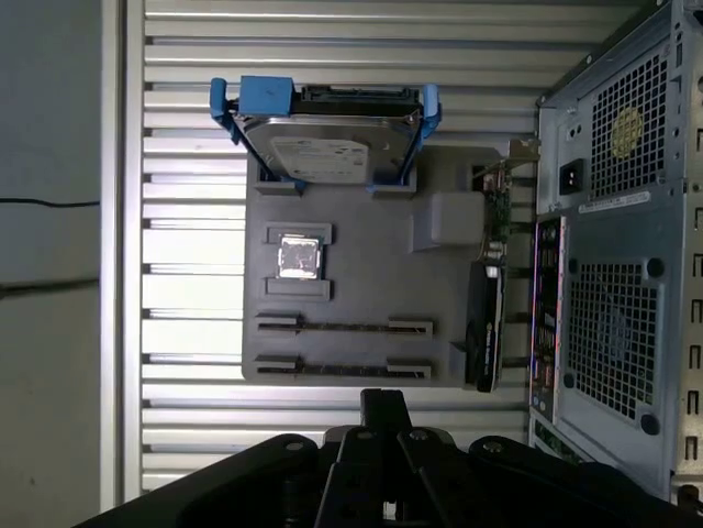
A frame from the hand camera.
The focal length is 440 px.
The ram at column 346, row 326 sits 36.6 centimeters from the camera.
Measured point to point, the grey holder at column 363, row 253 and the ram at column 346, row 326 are 6.3 centimeters apart.
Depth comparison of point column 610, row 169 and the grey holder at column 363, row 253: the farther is the grey holder at column 363, row 253.
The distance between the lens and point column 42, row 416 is 116.3 centimeters.
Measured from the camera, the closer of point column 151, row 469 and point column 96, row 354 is point column 151, row 469.
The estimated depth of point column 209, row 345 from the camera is 37.6 centimeters.
